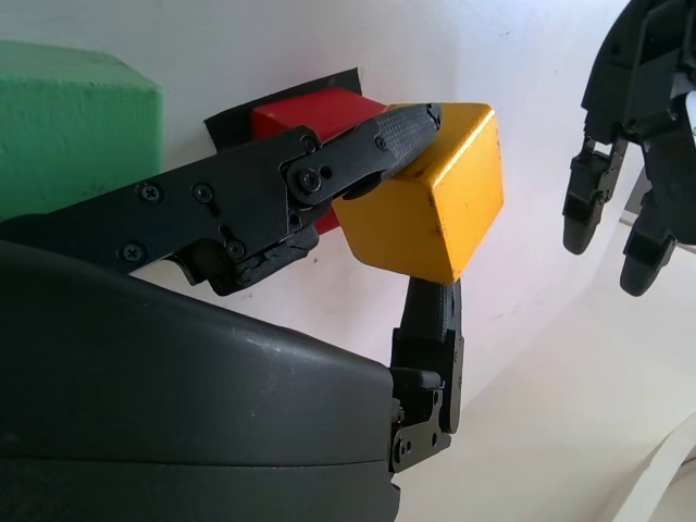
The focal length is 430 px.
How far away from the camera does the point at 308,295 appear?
288 mm

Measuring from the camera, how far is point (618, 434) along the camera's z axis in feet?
2.946

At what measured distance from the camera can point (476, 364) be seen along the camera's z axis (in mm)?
627

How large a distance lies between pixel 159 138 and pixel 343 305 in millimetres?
215

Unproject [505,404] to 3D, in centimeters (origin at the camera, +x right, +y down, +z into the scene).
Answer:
(32.9, 31.4, 94.4)

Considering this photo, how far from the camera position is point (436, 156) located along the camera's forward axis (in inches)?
5.07

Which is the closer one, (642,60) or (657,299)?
(642,60)

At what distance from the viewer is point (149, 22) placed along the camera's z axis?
149 mm

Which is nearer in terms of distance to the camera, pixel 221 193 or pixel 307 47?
pixel 221 193

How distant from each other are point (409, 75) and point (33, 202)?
20.3cm

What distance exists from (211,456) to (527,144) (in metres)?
0.399

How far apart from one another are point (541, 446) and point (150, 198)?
3.254 ft

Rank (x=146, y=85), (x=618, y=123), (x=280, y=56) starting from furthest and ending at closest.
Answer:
(x=618, y=123) > (x=280, y=56) > (x=146, y=85)

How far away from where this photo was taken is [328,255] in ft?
0.922

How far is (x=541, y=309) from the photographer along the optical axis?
0.718m

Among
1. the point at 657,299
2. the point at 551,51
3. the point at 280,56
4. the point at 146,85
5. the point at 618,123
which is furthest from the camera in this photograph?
the point at 657,299

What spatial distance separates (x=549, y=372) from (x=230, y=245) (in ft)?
3.472

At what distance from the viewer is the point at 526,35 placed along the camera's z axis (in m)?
0.306

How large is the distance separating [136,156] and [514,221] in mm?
415

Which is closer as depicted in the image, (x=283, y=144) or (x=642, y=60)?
(x=283, y=144)

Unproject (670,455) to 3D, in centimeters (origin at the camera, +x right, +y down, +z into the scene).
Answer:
(51.6, 31.8, 69.7)

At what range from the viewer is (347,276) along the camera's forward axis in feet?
1.007

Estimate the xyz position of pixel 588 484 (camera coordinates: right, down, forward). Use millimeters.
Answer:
(456, 437, 832)
